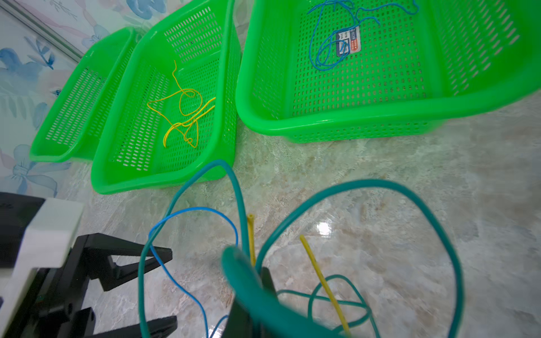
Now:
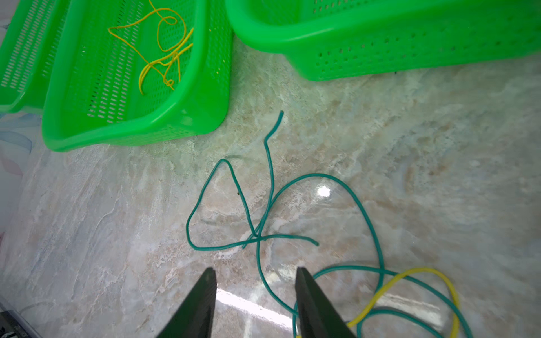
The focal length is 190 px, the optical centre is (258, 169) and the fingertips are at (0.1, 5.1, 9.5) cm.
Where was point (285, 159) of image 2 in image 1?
[277, 199]
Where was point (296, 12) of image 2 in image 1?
[281, 107]
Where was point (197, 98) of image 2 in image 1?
[214, 157]
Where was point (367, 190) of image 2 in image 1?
[335, 221]
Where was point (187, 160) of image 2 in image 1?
[200, 200]
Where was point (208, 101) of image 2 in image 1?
[221, 158]
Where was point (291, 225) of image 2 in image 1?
[282, 250]
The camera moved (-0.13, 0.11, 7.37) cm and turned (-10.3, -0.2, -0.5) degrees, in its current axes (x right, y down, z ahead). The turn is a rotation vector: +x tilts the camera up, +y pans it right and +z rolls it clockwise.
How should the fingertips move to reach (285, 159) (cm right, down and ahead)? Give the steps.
Match in image 1: (277, 199)
Lens distortion: small
With the camera's turn undone = (277, 199) rotated by (10.3, 0.2, 0.5) degrees = (277, 165)
Disparity in x = 277 − 285 = -8 px, too small to triangulate
Depth by eye ≈ 20.9 cm
Right of the camera = (x − centre x) × depth ÷ focal length = (285 − 258) × 20.9 ÷ 190 = 3.0 cm
Down from the camera = (y − centre y) × depth ÷ focal length = (159 − 169) × 20.9 ÷ 190 = -1.1 cm
Offset = (right, down, depth) − fingertips = (3.0, -1.1, 20.9) − (0.1, 5.1, 9.5) = (2.9, -6.2, 11.4) cm
Is that point where the fingertips would close? no
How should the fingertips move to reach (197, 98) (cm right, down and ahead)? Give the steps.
Match in image 1: (214, 157)
Lens distortion: small, but non-square pixels can throw off triangulation
Depth by eye ≈ 18.1 cm
Right of the camera ≈ -5.8 cm
Down from the camera ≈ -6.3 cm
Offset = (right, down, depth) − fingertips = (-5.8, -6.3, 18.1) − (0.1, 5.1, 9.5) = (-5.9, -11.4, 8.6) cm
Is that point where the fingertips would close? no
